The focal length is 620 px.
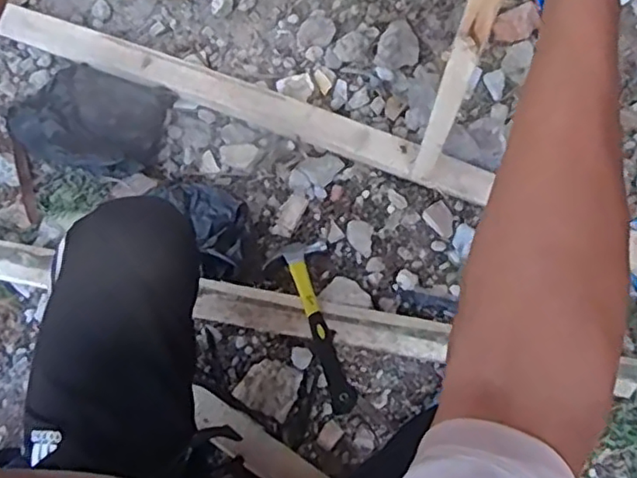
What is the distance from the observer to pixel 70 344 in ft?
1.986

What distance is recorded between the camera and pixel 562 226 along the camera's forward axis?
0.979 ft

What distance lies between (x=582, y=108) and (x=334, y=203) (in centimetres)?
60.2

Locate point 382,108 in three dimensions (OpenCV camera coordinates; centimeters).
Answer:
(9.9, -20.0, 94.5)

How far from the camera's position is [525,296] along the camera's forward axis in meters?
0.298

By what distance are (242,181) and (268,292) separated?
179 millimetres

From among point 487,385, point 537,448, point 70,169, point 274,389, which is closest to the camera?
point 537,448

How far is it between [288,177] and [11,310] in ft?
1.407

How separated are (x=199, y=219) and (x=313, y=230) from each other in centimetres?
16.2

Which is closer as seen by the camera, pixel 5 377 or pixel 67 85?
pixel 5 377

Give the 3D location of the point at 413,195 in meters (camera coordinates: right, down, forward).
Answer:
(0.141, -0.063, 0.908)

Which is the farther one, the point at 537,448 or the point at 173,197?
the point at 173,197

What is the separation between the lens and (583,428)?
26.7 centimetres

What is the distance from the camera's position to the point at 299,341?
84.3 cm

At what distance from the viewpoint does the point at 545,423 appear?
10.46 inches

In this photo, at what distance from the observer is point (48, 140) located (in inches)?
33.43

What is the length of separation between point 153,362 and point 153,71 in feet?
1.552

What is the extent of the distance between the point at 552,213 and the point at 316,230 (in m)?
0.595

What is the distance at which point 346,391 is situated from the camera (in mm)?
708

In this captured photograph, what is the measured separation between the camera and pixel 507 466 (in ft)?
0.832

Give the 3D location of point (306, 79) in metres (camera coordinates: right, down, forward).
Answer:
(-0.018, -0.246, 0.951)

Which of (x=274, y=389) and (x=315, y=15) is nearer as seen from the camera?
(x=274, y=389)

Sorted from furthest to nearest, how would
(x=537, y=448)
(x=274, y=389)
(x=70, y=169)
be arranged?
1. (x=70, y=169)
2. (x=274, y=389)
3. (x=537, y=448)
